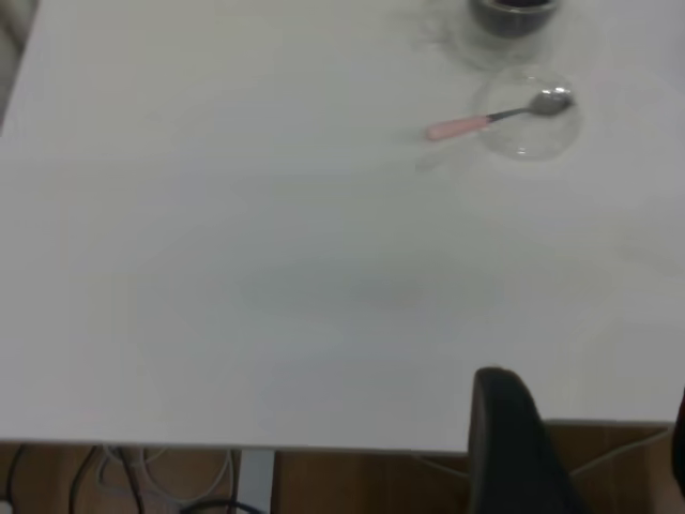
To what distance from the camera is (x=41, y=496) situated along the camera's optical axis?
1.304 meters

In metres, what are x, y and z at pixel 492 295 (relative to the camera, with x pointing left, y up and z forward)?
(-0.107, -0.023, 0.491)

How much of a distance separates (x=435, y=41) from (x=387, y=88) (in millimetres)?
66

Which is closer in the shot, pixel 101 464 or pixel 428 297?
pixel 428 297

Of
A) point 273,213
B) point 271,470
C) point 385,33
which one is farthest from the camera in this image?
point 271,470

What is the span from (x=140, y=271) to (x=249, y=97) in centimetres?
18.0

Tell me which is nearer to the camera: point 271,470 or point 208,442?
point 208,442

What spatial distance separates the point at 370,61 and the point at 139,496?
104.1 cm

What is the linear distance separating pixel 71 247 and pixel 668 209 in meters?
0.467

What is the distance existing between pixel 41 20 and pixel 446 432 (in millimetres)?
519

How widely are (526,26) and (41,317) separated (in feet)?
1.447

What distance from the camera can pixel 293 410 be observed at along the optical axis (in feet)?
1.516

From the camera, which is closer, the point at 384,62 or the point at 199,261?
the point at 199,261

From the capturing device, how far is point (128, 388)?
473 millimetres

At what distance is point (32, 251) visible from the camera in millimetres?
519

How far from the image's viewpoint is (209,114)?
1.862 feet

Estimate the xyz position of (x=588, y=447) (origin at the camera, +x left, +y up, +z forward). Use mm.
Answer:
(-448, -344, 1244)

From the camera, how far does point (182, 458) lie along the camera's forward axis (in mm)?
1313

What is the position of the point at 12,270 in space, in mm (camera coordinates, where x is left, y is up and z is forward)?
(261, -5, 513)

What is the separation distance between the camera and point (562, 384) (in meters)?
0.462

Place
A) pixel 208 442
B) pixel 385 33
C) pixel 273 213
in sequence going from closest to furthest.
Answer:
pixel 208 442 → pixel 273 213 → pixel 385 33

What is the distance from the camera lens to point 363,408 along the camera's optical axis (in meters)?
0.461

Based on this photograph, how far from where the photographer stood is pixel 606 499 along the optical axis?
120.8cm
